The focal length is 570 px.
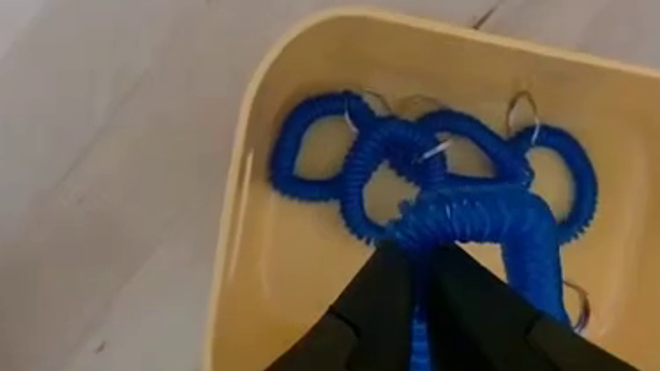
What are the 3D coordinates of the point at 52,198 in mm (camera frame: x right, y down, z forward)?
(-117, 5, 243)

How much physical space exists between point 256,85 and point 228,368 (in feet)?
0.30

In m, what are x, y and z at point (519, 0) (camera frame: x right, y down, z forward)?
(0.086, -0.083, 0.253)

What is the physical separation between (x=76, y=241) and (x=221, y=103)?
0.281 feet

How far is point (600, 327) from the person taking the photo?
0.28 meters

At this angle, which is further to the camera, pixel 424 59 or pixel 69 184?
pixel 69 184

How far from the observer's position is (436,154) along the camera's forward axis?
0.798 feet

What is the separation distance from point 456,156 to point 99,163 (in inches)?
6.07

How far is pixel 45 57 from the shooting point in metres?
0.23

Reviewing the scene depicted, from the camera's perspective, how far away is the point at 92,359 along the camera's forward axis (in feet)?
0.84

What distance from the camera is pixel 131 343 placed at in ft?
0.85

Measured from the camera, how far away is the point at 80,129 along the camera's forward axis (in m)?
0.24

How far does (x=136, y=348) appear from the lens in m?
0.26

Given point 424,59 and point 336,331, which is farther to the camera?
point 424,59

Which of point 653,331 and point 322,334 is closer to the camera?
point 322,334

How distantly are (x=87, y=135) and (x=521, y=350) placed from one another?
218 millimetres

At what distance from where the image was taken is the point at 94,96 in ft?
0.78
